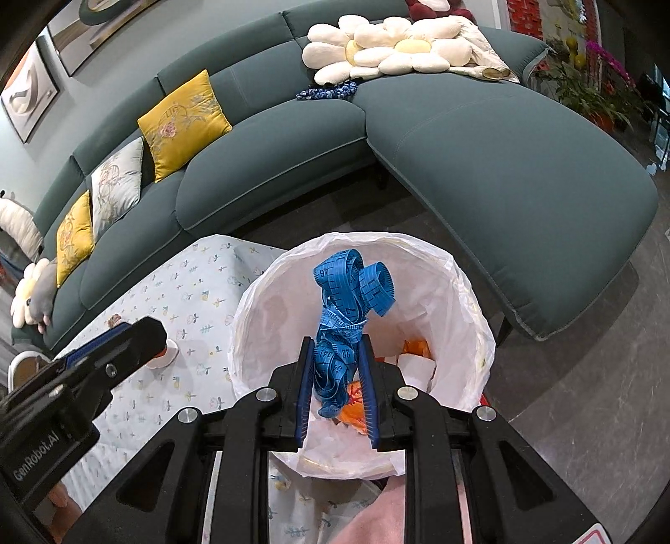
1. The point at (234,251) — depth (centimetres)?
39.4
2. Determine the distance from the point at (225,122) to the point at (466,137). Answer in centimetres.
91.4
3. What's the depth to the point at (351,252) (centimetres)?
12.3
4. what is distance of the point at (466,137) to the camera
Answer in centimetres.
44.8
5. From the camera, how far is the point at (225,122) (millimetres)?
856
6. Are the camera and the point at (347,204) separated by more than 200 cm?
no
